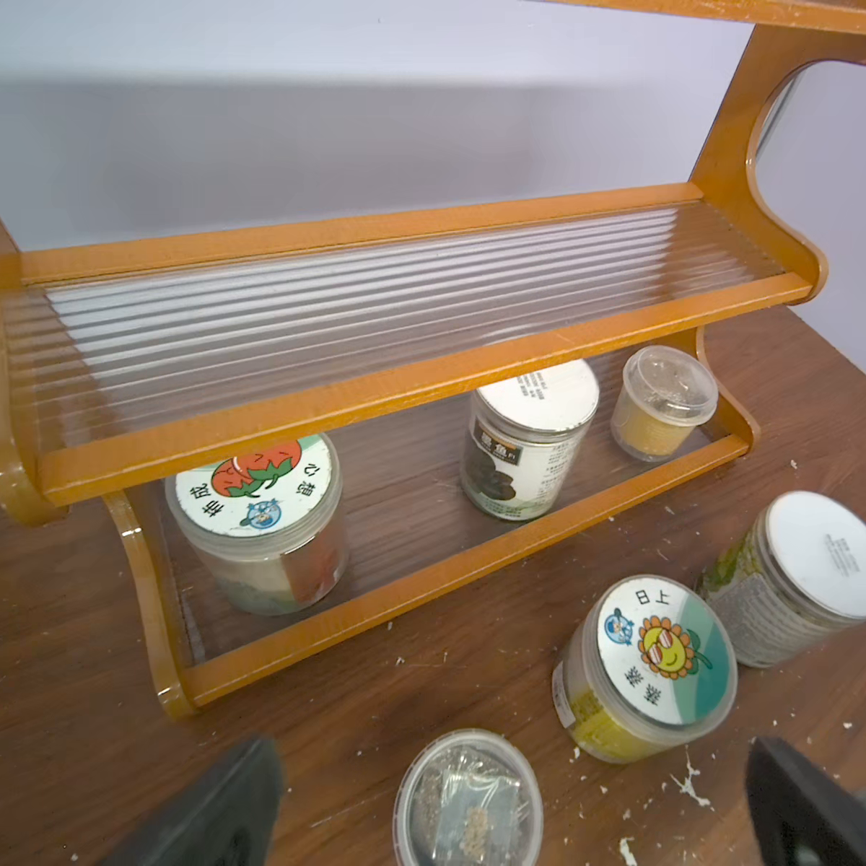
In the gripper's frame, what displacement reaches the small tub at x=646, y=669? right: 7.4 cm, down: 11.6 cm and forward: 12.2 cm
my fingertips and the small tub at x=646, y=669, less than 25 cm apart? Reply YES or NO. YES
